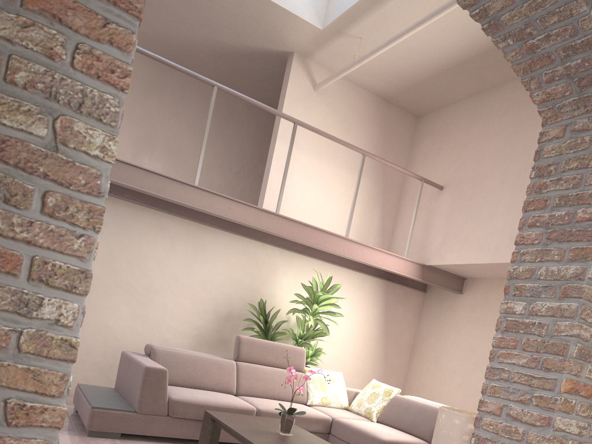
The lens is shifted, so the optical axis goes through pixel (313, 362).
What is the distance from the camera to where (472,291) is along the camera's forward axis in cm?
661

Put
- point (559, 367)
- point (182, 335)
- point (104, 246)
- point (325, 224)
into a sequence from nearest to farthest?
point (559, 367), point (104, 246), point (182, 335), point (325, 224)

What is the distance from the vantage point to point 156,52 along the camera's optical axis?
6.77 meters

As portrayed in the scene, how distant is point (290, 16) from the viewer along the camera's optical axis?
212 inches

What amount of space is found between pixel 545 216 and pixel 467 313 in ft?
14.6

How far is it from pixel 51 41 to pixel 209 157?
6.80 meters

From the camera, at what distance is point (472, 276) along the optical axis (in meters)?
6.49

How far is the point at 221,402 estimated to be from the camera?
4365mm

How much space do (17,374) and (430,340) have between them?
6391 millimetres

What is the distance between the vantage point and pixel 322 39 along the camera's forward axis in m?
5.69

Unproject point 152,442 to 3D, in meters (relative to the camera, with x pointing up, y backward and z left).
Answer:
(-0.63, -4.10, 1.26)

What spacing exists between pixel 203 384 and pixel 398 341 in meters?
3.33

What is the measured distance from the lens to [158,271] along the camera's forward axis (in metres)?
5.54

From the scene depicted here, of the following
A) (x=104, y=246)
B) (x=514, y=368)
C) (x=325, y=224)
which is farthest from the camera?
(x=325, y=224)

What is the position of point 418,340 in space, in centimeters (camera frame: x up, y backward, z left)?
(30, -733, -146)

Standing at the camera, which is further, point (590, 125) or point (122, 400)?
point (122, 400)

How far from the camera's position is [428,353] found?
7.11 meters

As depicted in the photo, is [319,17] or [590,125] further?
[319,17]

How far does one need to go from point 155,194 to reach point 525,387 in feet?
12.3

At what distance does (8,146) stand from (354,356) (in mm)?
5987

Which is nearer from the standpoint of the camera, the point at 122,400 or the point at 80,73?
the point at 80,73

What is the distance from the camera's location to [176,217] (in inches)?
219

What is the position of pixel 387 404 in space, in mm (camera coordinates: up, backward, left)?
(-425, -5189, -732)
